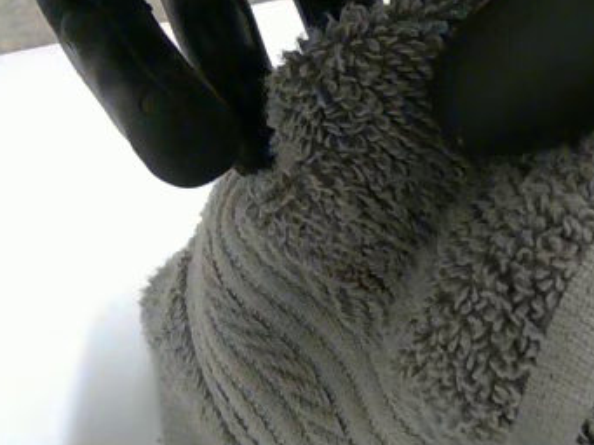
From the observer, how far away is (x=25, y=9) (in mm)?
604

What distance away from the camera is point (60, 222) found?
32.4cm

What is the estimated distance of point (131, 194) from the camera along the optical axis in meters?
0.336

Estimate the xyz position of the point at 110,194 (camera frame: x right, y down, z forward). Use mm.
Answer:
(-88, -14, 339)

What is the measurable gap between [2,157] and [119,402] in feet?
0.780

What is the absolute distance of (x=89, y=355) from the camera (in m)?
0.238

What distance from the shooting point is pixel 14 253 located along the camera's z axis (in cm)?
30.5

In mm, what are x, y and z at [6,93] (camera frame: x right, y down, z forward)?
(-206, -93, 513)

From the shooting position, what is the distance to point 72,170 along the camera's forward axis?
0.373 m

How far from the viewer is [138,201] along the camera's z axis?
32.7 cm

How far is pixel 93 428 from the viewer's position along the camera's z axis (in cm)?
20.8

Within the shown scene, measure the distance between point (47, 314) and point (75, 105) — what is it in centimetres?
23.5
